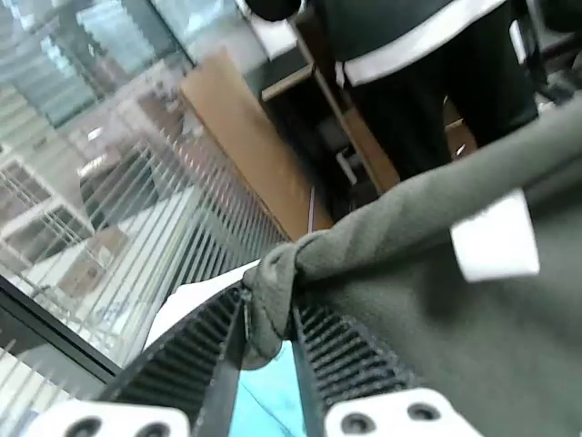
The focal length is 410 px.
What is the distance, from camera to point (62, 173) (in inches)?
35.67

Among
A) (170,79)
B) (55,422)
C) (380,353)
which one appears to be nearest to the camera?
(55,422)

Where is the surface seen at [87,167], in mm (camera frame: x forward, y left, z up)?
(971, 478, 119)

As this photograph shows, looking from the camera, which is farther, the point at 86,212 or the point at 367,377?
the point at 86,212

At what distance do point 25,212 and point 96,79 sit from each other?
0.460m

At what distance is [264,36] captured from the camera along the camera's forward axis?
6.954 feet

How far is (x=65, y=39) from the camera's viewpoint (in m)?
1.043

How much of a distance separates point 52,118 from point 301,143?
1.227 meters

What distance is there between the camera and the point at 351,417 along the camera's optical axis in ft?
0.238

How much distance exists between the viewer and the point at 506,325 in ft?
0.425

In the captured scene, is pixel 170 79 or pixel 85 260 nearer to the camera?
pixel 85 260

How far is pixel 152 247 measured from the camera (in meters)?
1.031

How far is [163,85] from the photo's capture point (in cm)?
131.0

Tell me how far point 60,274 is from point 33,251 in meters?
0.065

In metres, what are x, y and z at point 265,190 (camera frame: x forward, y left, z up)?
(1.537, 0.093, 0.101)

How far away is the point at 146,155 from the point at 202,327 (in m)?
1.130

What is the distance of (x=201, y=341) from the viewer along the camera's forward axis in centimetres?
10.0

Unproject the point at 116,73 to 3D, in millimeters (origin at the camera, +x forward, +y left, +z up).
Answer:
(1155, 487, 404)

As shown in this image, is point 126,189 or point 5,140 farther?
point 126,189

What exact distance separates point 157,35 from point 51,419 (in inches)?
60.17

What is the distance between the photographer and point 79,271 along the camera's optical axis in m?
0.846

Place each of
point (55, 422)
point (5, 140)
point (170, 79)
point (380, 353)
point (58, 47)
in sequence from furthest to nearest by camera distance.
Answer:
point (170, 79) → point (58, 47) → point (5, 140) → point (380, 353) → point (55, 422)

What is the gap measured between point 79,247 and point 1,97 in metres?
0.341
